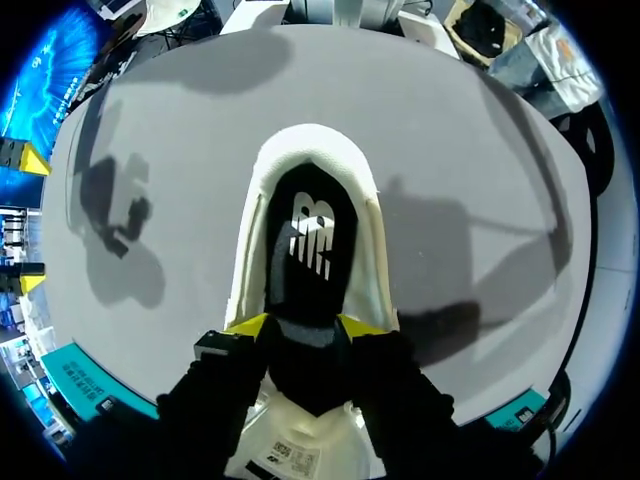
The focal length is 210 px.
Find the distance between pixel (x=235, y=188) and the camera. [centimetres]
18.9 centimetres.
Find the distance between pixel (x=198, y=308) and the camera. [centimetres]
19.3 centimetres.
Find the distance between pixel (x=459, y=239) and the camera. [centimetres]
18.5 centimetres.
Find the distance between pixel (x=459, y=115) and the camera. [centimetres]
18.1 centimetres.
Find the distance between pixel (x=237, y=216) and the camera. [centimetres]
19.0 centimetres.
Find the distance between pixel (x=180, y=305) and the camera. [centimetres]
19.3 centimetres.
